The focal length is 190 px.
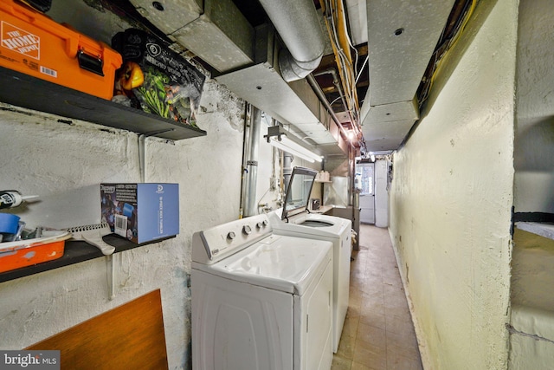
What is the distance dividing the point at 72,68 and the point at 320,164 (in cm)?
448

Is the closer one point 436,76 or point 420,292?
point 436,76

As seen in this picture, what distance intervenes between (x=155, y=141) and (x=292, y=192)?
4.82 ft

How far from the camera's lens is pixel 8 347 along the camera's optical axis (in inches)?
29.1

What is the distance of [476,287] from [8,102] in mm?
2045

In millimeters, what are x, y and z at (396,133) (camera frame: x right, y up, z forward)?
(1784, 760, 2820)

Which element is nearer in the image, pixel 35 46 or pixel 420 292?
pixel 35 46

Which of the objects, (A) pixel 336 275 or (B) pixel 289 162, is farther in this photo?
(B) pixel 289 162

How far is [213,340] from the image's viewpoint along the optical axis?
45.1 inches

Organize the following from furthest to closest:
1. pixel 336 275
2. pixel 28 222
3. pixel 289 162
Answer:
pixel 289 162, pixel 336 275, pixel 28 222

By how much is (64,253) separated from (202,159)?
0.94 m

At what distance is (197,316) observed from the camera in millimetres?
1221

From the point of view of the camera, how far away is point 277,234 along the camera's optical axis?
182 cm

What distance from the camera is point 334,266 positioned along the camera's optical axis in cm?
167

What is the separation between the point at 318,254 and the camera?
4.32 ft

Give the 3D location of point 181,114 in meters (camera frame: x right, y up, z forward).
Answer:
(-0.51, 0.38, 1.02)

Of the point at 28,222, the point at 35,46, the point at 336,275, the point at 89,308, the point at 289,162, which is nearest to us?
the point at 35,46

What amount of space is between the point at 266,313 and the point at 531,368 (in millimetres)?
950

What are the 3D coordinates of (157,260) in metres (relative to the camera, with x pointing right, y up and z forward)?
(-0.77, -0.48, 1.21)

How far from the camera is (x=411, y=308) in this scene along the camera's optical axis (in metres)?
2.25

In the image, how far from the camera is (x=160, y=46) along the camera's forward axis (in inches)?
35.4

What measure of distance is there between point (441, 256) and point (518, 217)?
88 cm

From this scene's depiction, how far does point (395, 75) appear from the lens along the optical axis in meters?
1.33
